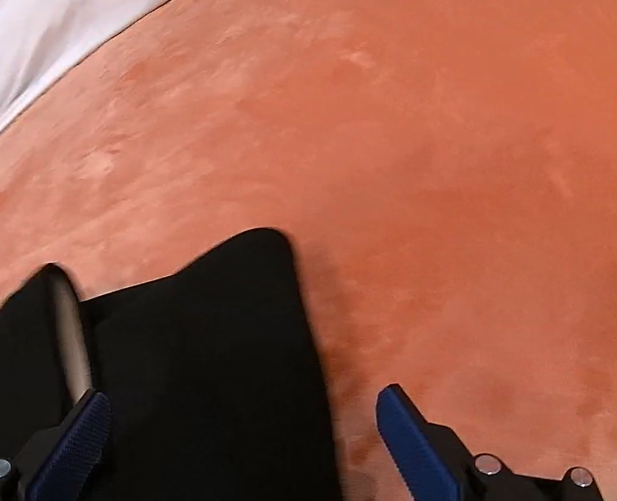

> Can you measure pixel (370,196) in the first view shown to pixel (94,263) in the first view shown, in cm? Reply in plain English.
It comes to 24.6cm.
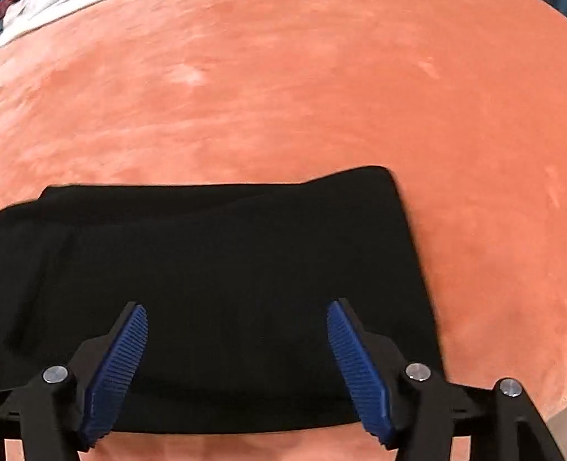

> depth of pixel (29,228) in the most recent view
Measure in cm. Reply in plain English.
Around 28.1cm.
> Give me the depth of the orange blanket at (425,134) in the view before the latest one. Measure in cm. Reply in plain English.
The orange blanket at (425,134) in the view before the latest one sits about 24.4cm away.
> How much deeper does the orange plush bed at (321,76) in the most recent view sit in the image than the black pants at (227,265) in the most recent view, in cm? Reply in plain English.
Approximately 14.1cm.
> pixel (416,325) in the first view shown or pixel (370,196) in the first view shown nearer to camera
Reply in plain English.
That's pixel (416,325) in the first view shown.
